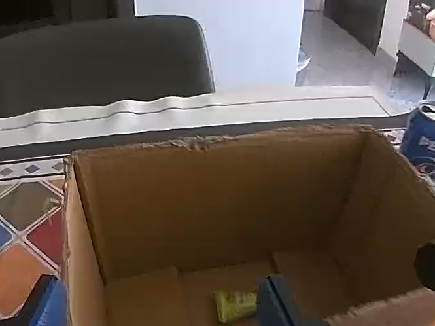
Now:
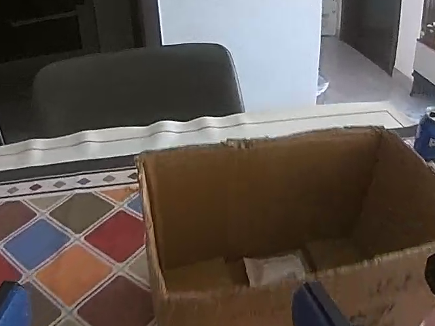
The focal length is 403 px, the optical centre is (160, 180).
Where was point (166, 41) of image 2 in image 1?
[138, 12]
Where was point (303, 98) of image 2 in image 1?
[281, 75]
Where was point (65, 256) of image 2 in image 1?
[5, 257]
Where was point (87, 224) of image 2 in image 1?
[31, 220]
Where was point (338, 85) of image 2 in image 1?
[320, 61]
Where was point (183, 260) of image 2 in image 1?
[128, 270]
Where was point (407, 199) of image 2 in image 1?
[394, 215]
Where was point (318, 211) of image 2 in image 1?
[289, 219]
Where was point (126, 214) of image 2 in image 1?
hidden
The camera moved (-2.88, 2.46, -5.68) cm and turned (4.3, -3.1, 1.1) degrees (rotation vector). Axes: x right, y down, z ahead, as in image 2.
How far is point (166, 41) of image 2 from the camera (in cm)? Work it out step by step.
In image 1: (138, 12)
Lens distortion: too large to triangulate
Depth ≈ 133.7 cm
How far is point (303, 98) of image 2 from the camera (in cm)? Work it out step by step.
In image 1: (281, 75)
Lens distortion: too large to triangulate
Depth ≈ 151.1 cm
